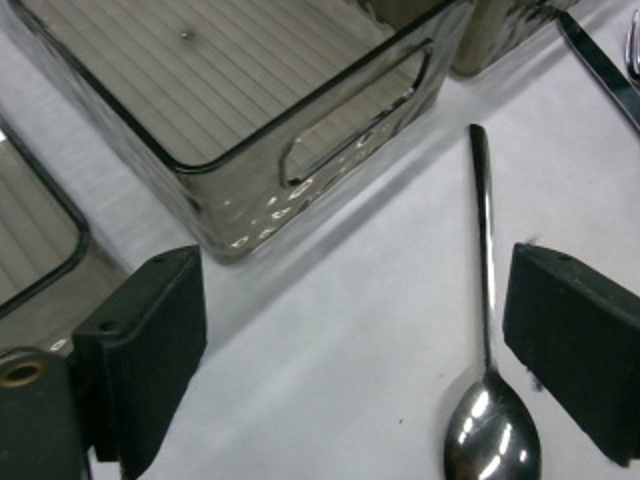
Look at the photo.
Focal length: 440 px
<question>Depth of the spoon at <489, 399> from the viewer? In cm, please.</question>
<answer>Roughly 17.3 centimeters from the viewpoint.</answer>
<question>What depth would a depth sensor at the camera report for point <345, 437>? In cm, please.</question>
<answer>16.7 centimeters from the camera.</answer>
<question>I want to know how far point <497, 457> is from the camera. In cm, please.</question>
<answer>Looks like 16.5 centimeters.</answer>
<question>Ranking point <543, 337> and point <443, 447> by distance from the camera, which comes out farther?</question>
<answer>Farther: point <443, 447></answer>
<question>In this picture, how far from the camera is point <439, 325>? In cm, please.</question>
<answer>It's roughly 18.8 centimeters from the lens.</answer>
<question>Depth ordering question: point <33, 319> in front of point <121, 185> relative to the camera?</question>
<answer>yes</answer>
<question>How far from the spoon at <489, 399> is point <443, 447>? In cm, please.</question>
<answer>Looks like 2.7 centimeters.</answer>
